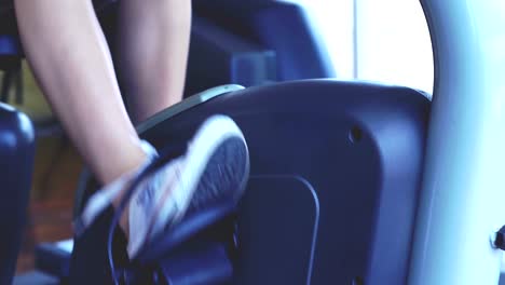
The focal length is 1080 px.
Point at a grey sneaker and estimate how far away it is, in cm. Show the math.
Position in the image: (183, 182)
Edge pixels: (89, 221), (244, 141)
Span in pixels = sqrt((244 - 89)^2 + (221 - 141)^2) = 174 px
Physical span: about 23.0 cm
Distance = focal length * physical span / span in pixels = 1080 * 23.0 / 174 = 142.8 cm
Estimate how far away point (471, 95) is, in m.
1.354
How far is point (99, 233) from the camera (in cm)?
156.9
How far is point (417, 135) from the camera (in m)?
1.400
